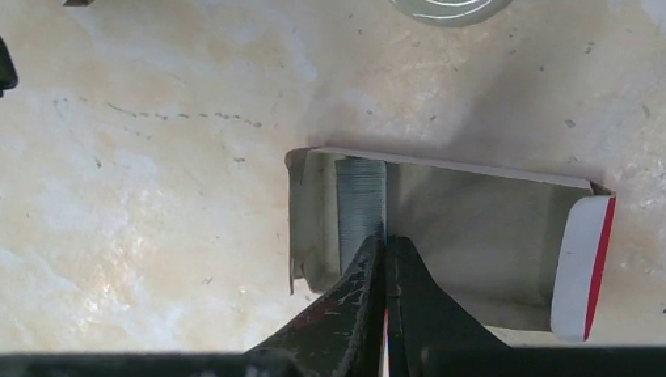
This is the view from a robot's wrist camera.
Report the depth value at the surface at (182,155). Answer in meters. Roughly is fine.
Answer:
0.17 m
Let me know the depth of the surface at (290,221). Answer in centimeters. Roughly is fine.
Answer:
15 cm
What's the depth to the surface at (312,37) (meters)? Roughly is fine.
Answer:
0.14 m
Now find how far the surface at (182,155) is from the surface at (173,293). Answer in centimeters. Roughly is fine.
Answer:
5 cm
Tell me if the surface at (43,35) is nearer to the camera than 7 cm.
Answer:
no
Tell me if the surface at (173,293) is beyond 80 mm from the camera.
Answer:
yes
